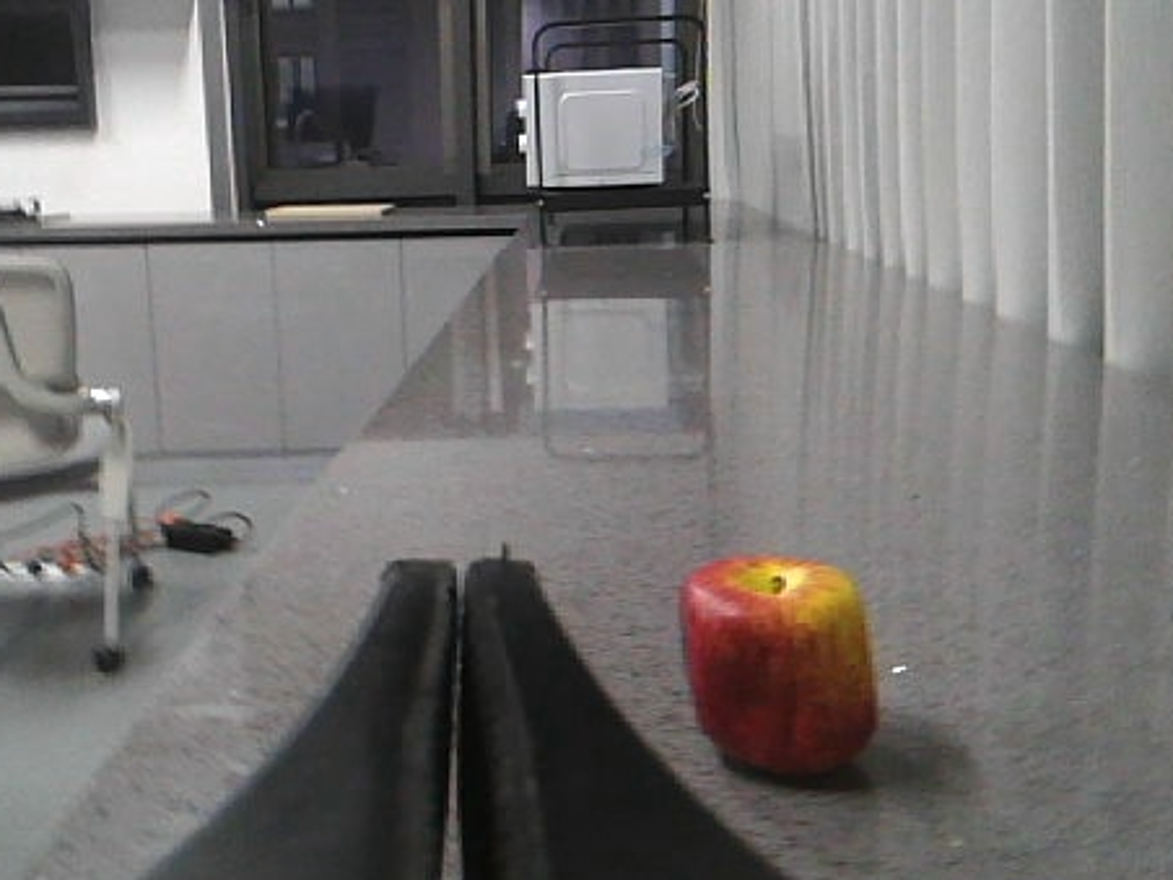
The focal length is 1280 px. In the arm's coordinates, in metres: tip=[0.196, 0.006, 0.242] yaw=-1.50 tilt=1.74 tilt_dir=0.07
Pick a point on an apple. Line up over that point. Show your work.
Apple: pixel (777, 663)
Where the gripper would land: below the picture
Gap right in the picture ≈ 0.107 m
Gap up in the picture ≈ 0.275 m
Picture right, in the arm's axes = (cos(yaw), sin(yaw)) = (cos(-1.50), sin(-1.50)) = (0.071, -0.997)
Picture up, in the arm's axes = (-sin(yaw), cos(yaw)) = (0.997, 0.071)
Move = gap right * picture right + gap up * picture up = 0.107 * (0.071, -0.997) + 0.275 * (0.997, 0.071) = (0.282, -0.087) m
Goal = tip + move = (0.196, 0.006) + (0.282, -0.087) = (0.478, -0.081) m
Length of the move = sqrt(0.282^2 + (-0.087)^2) = 0.295 m
Lined up before the move (within 0.02 m)? 0.295 >= 0.02, so no
